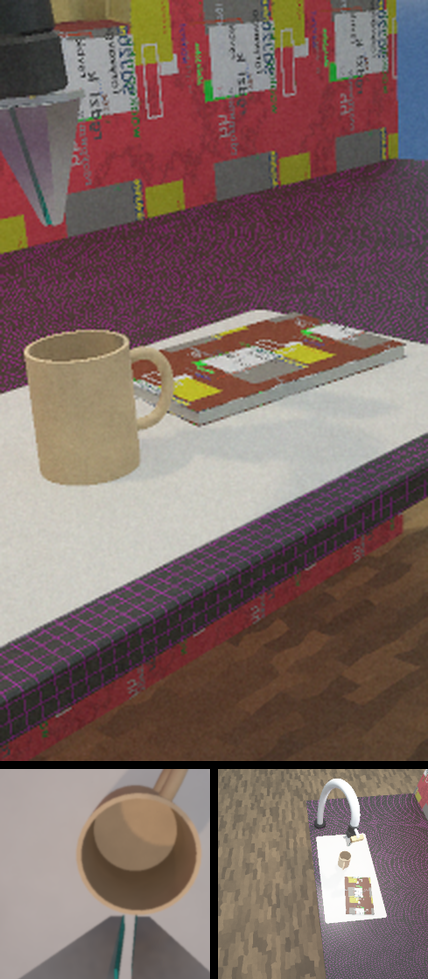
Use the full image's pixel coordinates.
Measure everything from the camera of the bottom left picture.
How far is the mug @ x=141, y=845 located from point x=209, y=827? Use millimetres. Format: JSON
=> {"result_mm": 61}
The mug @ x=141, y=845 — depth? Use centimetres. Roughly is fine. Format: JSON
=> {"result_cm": 32}
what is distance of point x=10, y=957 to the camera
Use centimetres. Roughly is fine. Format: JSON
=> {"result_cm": 36}
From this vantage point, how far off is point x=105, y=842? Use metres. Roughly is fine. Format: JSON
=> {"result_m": 0.32}
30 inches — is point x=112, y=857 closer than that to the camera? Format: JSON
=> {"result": true}
